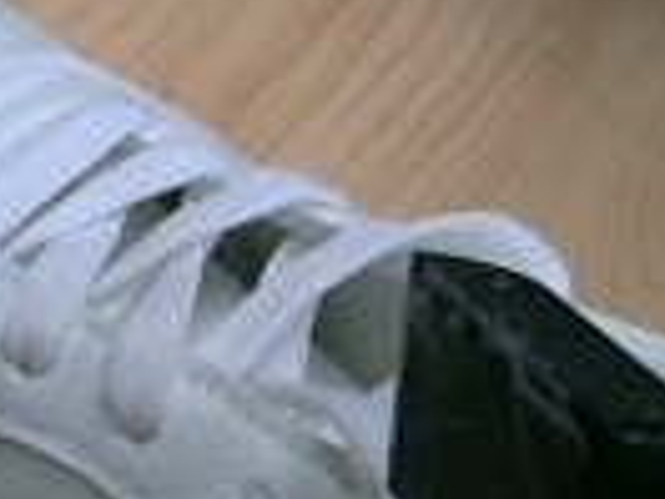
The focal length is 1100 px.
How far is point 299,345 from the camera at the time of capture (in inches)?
4.80

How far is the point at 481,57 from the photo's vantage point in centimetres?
33.5

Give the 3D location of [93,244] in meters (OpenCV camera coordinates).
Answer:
(-0.031, -0.001, 0.138)

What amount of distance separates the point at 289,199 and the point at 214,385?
0.027 metres

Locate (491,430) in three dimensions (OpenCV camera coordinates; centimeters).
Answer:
(1.2, 1.5, 9.2)

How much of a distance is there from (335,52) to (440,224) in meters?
0.185

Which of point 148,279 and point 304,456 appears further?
point 148,279

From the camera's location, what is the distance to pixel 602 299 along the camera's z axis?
307 millimetres

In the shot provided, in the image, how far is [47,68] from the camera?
162 millimetres

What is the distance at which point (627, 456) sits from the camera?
0.255ft

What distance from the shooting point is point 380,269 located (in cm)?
13.3

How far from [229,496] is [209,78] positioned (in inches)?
6.65

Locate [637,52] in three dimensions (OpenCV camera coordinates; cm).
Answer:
(9.1, -6.0, 37.6)

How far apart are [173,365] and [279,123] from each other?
0.524 ft

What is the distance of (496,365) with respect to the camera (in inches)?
3.64

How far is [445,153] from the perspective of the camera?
12.05 inches

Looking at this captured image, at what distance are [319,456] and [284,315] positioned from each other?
17mm

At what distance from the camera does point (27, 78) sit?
0.517 feet
